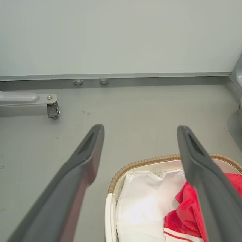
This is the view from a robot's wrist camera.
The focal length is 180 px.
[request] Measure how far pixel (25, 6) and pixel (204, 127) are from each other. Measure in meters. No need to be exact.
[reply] 0.67 m
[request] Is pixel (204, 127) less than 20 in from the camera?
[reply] No
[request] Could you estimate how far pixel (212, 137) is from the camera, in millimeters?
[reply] 611 mm
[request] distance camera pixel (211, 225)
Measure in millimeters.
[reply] 61 mm
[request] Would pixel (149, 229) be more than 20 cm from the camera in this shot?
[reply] Yes
